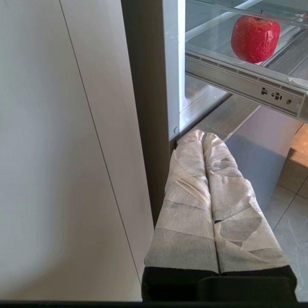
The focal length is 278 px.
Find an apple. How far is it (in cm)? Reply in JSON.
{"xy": [255, 38], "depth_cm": 42.8}
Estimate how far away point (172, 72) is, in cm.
34.2
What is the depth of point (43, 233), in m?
0.31
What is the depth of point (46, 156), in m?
0.27
